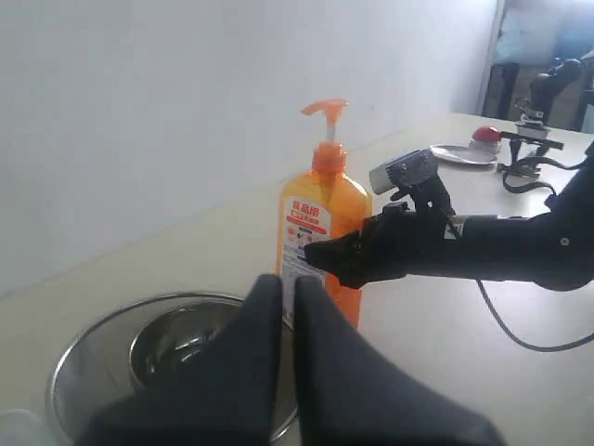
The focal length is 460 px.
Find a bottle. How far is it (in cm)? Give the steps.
Pixel: (325, 204)
Opposite edges: (280, 204), (370, 215)
Size in the image = √((370 - 280)² + (215 - 204)²) = 91 px
Actual size ≈ 9.6 cm
Depth = focal length × actual size / size in the image = 460 × 9.6 / 91 = 48.5 cm
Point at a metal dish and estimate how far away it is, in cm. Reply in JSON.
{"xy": [99, 369], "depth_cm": 42.1}
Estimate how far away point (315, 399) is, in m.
0.066
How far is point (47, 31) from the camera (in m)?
0.515
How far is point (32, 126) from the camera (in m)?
0.541
